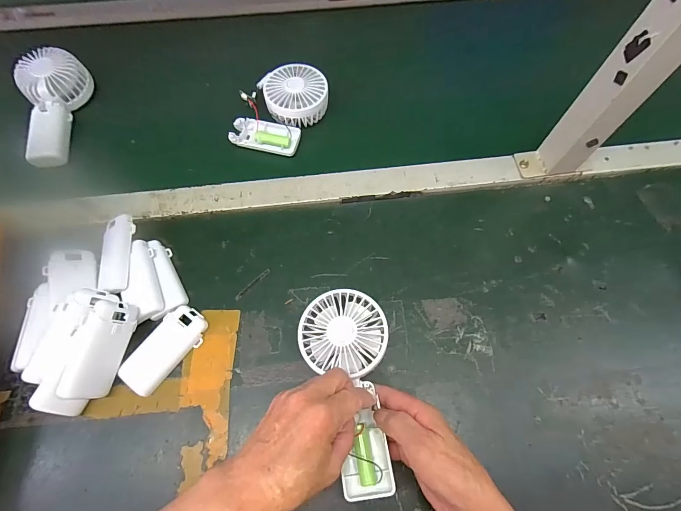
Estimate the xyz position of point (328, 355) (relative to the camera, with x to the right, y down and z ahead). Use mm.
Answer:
(-12, 96, 329)

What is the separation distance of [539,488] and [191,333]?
37.5cm

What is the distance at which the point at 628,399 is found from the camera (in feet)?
1.149

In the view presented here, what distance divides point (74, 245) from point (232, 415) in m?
0.268

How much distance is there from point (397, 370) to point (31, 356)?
36.6cm

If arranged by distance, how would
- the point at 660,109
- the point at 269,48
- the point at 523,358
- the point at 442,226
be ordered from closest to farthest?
1. the point at 523,358
2. the point at 442,226
3. the point at 269,48
4. the point at 660,109

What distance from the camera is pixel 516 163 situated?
0.466m

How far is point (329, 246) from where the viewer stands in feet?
1.406

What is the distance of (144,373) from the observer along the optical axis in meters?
0.352

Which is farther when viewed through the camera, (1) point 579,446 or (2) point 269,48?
(2) point 269,48

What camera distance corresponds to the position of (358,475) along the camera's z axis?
1.001ft

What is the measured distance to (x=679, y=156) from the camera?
1.562 ft

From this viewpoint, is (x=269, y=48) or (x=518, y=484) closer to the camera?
(x=518, y=484)

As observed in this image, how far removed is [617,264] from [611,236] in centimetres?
3.7

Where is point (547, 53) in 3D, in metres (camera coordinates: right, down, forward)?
(0.321, -0.311, 0.546)

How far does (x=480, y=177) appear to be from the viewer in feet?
1.516

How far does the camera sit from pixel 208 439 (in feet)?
1.098

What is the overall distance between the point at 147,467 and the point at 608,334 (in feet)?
1.615

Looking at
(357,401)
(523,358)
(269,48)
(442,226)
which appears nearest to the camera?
(357,401)

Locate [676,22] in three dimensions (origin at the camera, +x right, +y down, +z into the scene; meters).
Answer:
(0.274, -0.190, 0.288)

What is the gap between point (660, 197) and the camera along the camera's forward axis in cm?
45.4

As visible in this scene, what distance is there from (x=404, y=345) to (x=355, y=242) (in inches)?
5.37

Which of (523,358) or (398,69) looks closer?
(523,358)
